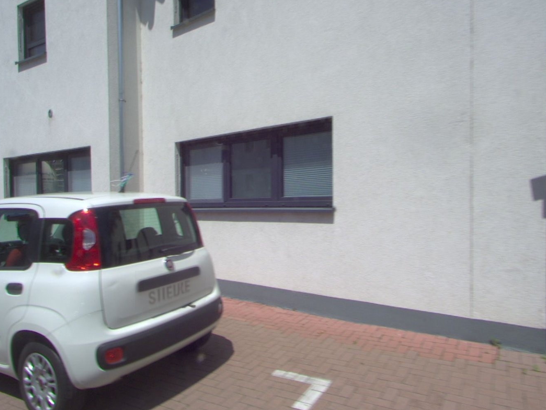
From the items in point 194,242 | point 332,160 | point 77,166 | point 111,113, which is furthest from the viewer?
point 77,166

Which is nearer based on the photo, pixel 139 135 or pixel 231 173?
pixel 231 173

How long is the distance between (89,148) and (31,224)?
4.33 metres

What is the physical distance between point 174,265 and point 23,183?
7195 millimetres

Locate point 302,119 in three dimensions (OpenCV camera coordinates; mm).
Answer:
(357, -1036, 5098)

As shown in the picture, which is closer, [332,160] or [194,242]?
[194,242]

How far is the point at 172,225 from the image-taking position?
384cm

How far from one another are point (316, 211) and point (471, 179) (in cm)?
171

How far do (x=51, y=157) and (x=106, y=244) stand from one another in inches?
243

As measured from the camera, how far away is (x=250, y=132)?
227 inches

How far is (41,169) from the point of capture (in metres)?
8.00

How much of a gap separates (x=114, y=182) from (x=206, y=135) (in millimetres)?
1844

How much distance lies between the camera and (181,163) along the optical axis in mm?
6699

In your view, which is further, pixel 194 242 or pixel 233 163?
pixel 233 163

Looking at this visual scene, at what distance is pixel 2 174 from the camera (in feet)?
27.7

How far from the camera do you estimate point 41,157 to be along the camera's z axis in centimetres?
799

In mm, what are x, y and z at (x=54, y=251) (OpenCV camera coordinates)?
(-1754, 360, 3174)

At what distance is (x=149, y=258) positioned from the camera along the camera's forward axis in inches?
113

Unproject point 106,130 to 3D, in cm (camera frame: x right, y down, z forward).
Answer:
(-281, -119, 671)

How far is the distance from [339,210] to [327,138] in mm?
971

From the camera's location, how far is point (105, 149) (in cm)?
671

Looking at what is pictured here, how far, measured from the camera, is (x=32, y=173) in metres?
8.25

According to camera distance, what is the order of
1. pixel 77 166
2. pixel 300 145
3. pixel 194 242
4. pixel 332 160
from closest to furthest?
pixel 194 242
pixel 332 160
pixel 300 145
pixel 77 166
